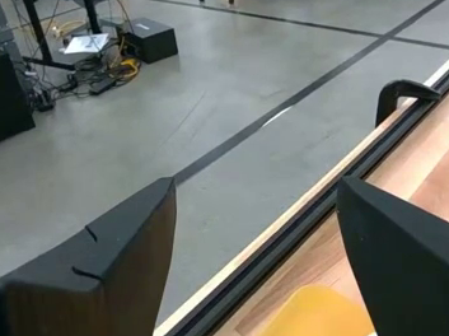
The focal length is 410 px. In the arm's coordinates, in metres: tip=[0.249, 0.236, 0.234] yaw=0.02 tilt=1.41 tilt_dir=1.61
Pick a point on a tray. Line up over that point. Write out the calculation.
Tray: at (321, 317)
Where the gripper would land: below the image
Error right in the image ≈ 0.030 m
Error up in the image ≈ 0.088 m
Image right, in the arm's axes = (cos(yaw), sin(yaw)) = (cos(0.02), sin(0.02)) = (1.000, 0.020)
Image up, in the arm's axes = (-sin(yaw), cos(yaw)) = (-0.020, 1.000)
Move = error right × image right + error up × image up = 0.030 × (1.000, 0.020) + 0.088 × (-0.020, 1.000) = (0.028, 0.089) m
Target = tip + move = (0.249, 0.236) + (0.028, 0.089) = (0.277, 0.325) m
Length of the move = √(0.028² + 0.089²) = 0.093 m
Lined up before moving (within 0.02 m)? 0.093 ≥ 0.02, so no
